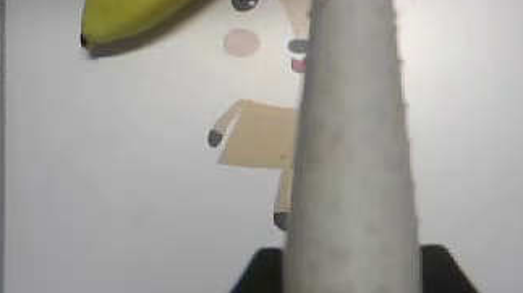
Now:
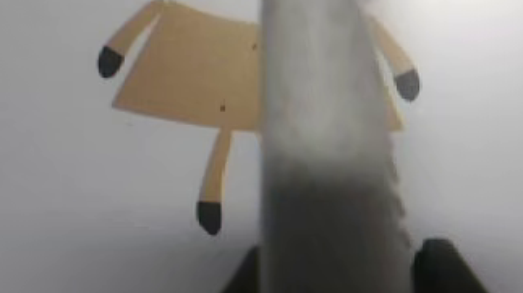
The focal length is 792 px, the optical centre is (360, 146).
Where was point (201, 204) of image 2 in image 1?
[276, 214]
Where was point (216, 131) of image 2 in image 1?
[280, 171]
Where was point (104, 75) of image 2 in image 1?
[212, 145]
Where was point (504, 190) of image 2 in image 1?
[444, 186]
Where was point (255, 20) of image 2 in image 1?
[296, 106]
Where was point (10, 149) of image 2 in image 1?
[156, 195]
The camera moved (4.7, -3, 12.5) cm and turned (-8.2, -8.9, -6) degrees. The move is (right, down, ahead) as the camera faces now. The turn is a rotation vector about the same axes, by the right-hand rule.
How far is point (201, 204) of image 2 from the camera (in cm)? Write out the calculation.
Match in image 1: (276, 214)
Lens distortion: small
With the camera's turn undone = (276, 214) rotated by (8.2, 8.9, 6) degrees = (399, 98)
Shift in x = 399 - 201 = 198 px
Pixels from centre = 399 - 360 = 39 px
Depth = (focal length · move right - pixels from centre · move ahead) / shift = (792 · 4.7 - 39 · 12.5) / 198 = (3722.4 - 487.5) / 198 = 3234.9 / 198 = 16.3 cm
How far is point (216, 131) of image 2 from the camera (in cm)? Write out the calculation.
Match in image 1: (280, 171)
Lens distortion: small
With the camera's turn undone = (280, 171) rotated by (8.2, 8.9, 6) degrees = (407, 55)
Shift in x = 407 - 216 = 191 px
Pixels from centre = 407 - 360 = 47 px
Depth = (focal length · move right - pixels from centre · move ahead) / shift = (792 · 4.7 - 47 · 12.5) / 191 = (3722.4 - 587.5) / 191 = 3134.9 / 191 = 16.4 cm
